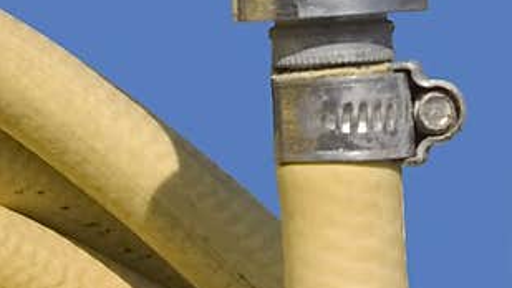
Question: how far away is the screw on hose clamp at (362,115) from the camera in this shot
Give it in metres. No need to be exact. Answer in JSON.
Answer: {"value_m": 0.69}

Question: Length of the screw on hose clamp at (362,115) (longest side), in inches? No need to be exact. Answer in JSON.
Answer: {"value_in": 1}

